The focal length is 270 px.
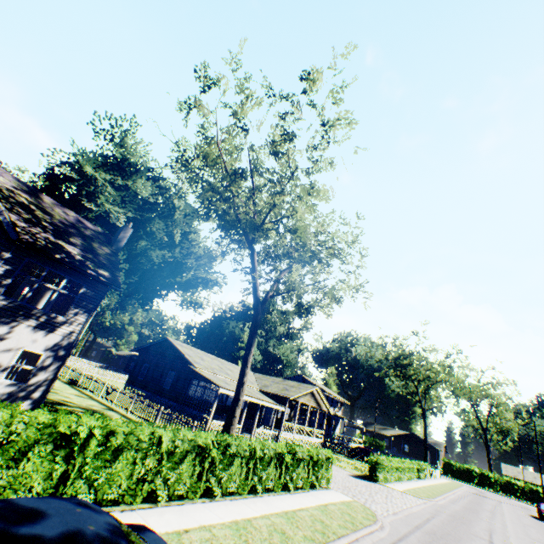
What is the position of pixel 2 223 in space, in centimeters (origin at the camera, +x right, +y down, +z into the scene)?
(-1215, -221, 1228)

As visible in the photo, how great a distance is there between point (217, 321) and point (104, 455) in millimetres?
64312

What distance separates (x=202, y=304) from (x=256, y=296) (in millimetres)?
43580

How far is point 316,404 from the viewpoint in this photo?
34562 millimetres

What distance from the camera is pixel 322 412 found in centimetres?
4491

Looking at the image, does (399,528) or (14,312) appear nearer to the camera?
(399,528)

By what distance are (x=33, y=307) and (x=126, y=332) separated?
2851 inches

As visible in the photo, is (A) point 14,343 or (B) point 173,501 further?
(A) point 14,343

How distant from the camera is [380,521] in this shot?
38.7 feet

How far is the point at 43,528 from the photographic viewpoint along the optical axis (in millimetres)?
2623

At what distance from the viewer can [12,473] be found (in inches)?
205

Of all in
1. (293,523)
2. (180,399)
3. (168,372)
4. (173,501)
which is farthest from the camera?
(168,372)

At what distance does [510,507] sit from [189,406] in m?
41.0

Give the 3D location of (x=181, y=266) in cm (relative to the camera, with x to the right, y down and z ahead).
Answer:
(-1763, -108, 5297)

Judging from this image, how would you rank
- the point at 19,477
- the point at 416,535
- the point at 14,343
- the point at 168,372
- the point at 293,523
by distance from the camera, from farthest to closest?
the point at 168,372 > the point at 14,343 > the point at 416,535 > the point at 293,523 > the point at 19,477

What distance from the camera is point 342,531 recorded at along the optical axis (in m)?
9.35

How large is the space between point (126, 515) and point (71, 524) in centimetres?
496

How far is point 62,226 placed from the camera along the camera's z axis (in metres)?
16.7

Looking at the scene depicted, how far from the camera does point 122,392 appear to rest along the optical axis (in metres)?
21.1

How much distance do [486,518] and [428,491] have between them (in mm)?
4722

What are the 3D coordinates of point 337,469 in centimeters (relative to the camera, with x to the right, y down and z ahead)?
(544, 1653, 2275)

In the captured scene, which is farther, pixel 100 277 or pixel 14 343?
pixel 100 277

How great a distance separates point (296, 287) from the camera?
18078 mm
